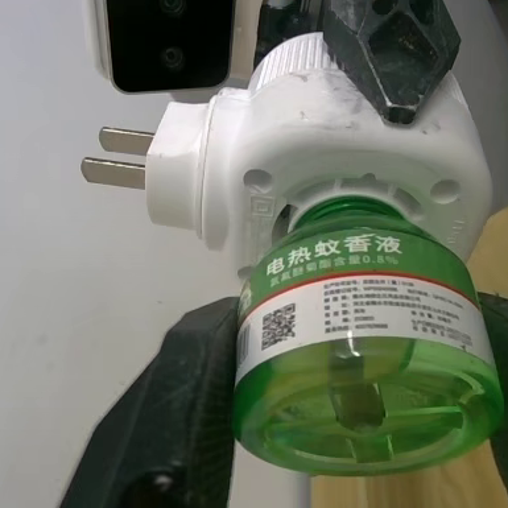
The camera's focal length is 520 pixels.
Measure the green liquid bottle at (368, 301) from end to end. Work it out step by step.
True span: about 5.0 cm
Opposite edges: (368, 198), (368, 474)
Span in pixels = 474 - 198 = 276 px
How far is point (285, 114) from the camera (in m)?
0.10
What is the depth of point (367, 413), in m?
0.07
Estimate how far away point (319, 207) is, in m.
0.10
